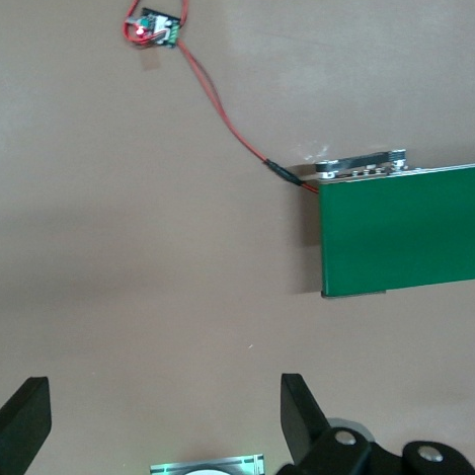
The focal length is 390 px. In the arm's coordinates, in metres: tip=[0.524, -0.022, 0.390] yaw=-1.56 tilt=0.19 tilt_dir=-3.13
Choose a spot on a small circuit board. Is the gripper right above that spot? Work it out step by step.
Small circuit board: pixel (159, 26)
Where the gripper would land: (184, 202)
Offset right in the image ≈ -0.024 m
Offset up in the image ≈ 0.221 m
Image right, in the arm's axes = (cos(yaw), sin(yaw)) = (cos(-1.56), sin(-1.56)) = (0.011, -1.000)
Image up, in the arm's axes = (-sin(yaw), cos(yaw)) = (1.000, 0.011)
Move = offset right * image right + offset up * image up = -0.024 * (0.011, -1.000) + 0.221 * (1.000, 0.011) = (0.221, 0.026) m
Target = tip + move = (0.524, -0.022) + (0.221, 0.026) = (0.745, 0.004) m
Length of the move = sqrt(0.221^2 + 0.026^2) = 0.223 m
Lined up (within 0.02 m)? 0.223 >= 0.02, so no
